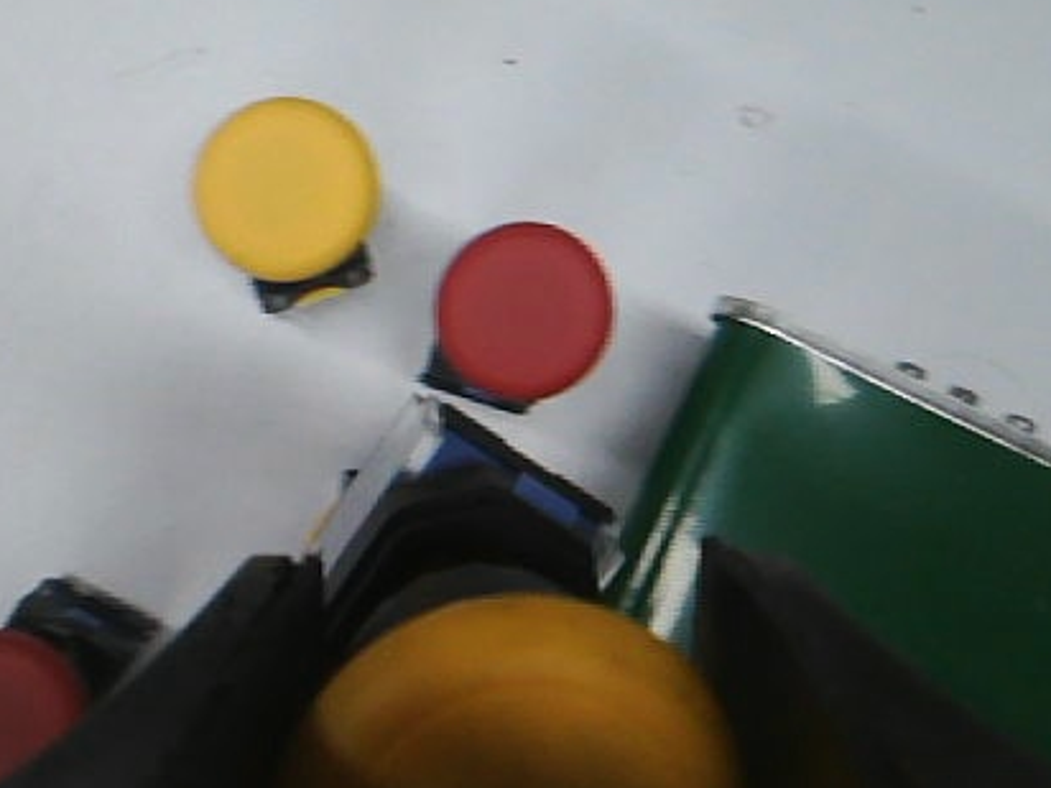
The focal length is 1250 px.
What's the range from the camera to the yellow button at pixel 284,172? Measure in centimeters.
Approximately 25.7 cm.
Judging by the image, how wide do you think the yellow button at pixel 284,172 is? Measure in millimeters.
Approximately 37 mm.
